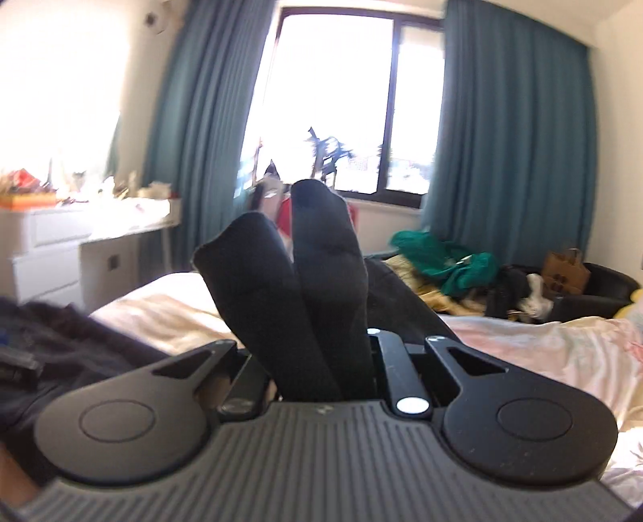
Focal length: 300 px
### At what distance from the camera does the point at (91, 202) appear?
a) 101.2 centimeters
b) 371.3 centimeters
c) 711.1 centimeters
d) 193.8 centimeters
a

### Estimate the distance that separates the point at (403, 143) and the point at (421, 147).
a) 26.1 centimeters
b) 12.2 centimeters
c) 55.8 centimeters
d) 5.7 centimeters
b

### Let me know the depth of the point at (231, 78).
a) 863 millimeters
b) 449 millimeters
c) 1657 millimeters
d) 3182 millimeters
c

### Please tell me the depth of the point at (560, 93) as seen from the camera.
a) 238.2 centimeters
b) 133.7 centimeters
b

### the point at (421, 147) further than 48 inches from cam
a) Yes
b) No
a

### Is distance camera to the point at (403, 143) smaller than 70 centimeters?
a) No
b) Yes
a

